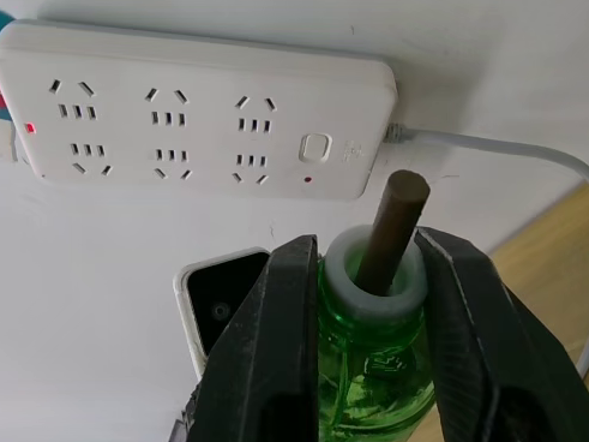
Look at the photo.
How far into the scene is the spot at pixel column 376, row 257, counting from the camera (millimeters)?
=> 81mm
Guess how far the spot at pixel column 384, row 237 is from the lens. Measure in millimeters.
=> 77mm
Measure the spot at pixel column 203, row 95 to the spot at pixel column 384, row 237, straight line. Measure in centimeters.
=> 17.6cm
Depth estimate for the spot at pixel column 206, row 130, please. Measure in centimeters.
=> 24.9cm
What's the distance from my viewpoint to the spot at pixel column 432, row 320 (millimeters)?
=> 86mm
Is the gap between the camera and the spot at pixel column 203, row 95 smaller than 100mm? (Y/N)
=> N
